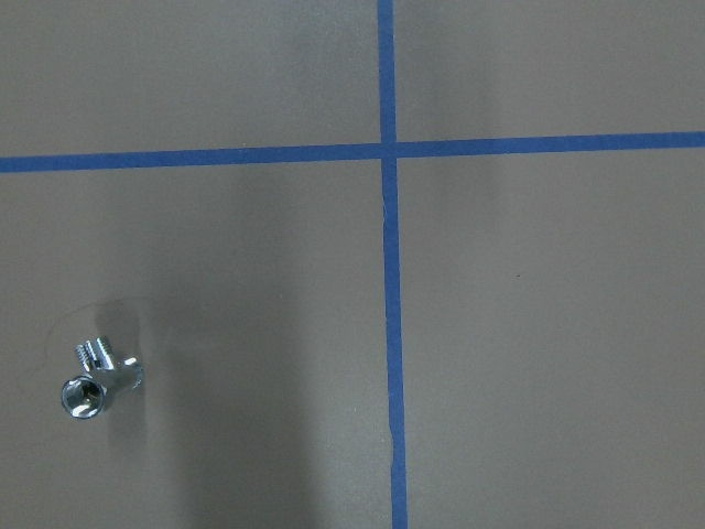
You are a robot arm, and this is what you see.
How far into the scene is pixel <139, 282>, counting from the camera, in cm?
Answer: 33.3
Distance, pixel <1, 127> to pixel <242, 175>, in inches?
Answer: 6.3
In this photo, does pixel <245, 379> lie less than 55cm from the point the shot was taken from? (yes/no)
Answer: Yes
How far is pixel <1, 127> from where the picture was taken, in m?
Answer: 0.330
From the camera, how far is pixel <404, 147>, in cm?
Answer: 33.0
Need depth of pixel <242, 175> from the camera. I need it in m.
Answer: 0.331
